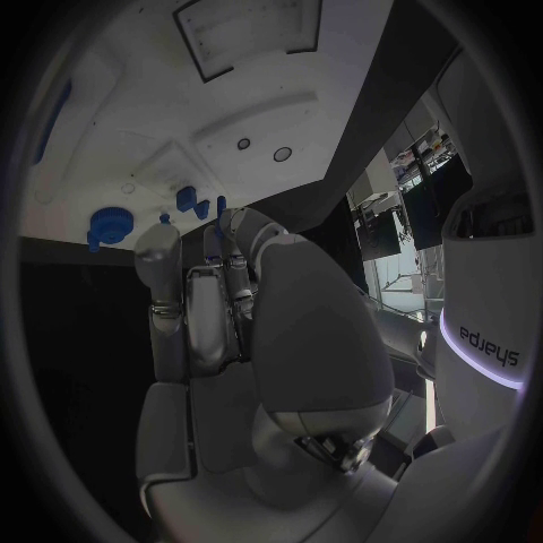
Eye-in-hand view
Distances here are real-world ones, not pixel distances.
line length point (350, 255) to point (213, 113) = 67 inches
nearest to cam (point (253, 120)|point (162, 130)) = Point (162, 130)
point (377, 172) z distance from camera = 46 inches
